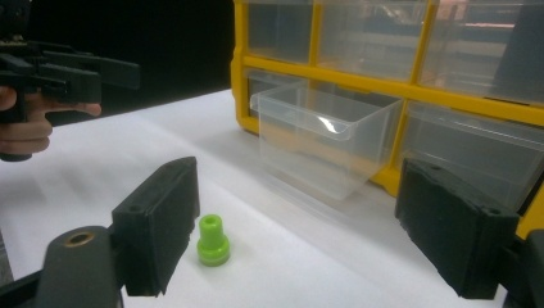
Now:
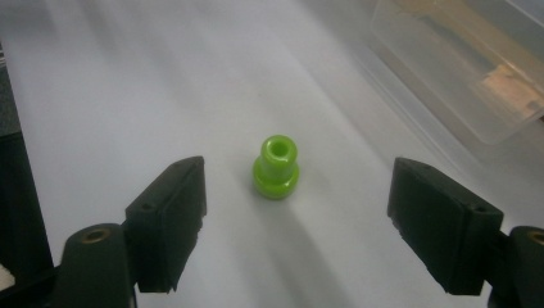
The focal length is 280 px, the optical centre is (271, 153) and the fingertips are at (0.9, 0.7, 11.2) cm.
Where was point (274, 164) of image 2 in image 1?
[207, 229]
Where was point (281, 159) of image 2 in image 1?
[211, 225]
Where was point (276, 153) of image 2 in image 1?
[208, 222]
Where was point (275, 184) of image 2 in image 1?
[212, 249]
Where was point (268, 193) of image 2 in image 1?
[209, 258]
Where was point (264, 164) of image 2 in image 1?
[202, 234]
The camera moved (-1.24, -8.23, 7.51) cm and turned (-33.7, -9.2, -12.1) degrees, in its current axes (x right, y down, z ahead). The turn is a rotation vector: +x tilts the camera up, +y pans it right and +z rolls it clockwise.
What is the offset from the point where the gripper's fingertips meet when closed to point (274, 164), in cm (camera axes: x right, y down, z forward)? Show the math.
Match in image 1: (207, 229)
Lens distortion: small
Corrected for the turn = (207, 229) rotated by (33.7, 9.2, 12.1) degrees = (256, 50)
Parallax in y = 50 - 164 = -114 px
Pixels from centre = 50 - 153 = -103 px
Depth = (focal length * move down - pixels from centre * move ahead) / parallax = (280 * (-8.23) - (-103) * 7.51) / (-114) = (-2304.4 - (-773.53)) / (-114) = -1530.87 / (-114) = 13.4 cm
Right of the camera = (x - centre x) * depth / focal length = (274 - 271) * 13.4 / 280 = 0.1 cm
Down from the camera = (y - centre y) * depth / focal length = (164 - 153) * 13.4 / 280 = 0.5 cm
Offset = (right, down, depth) - fingertips = (0.1, 0.5, 13.4) - (0.9, 0.7, 11.2) = (-0.8, -0.2, 2.2) cm
Between the fingers? no
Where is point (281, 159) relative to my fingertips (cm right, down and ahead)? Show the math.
Match in image 1: (211, 225)
Lens distortion: small
Corrected for the turn = (211, 225) rotated by (33.7, 9.2, 12.1) degrees = (261, 46)
Parallax in y = 46 - 159 = -113 px
Pixels from centre = 46 - 153 = -107 px
Depth = (focal length * move down - pixels from centre * move ahead) / parallax = (280 * (-8.23) - (-107) * 7.51) / (-113) = (-2304.4 - (-803.57)) / (-113) = -1500.83 / (-113) = 13.3 cm
Right of the camera = (x - centre x) * depth / focal length = (281 - 271) * 13.3 / 280 = 0.5 cm
Down from the camera = (y - centre y) * depth / focal length = (159 - 153) * 13.3 / 280 = 0.3 cm
Offset = (right, down, depth) - fingertips = (0.5, 0.3, 13.3) - (0.9, 0.7, 11.2) = (-0.4, -0.4, 2.1) cm
Between the fingers? no
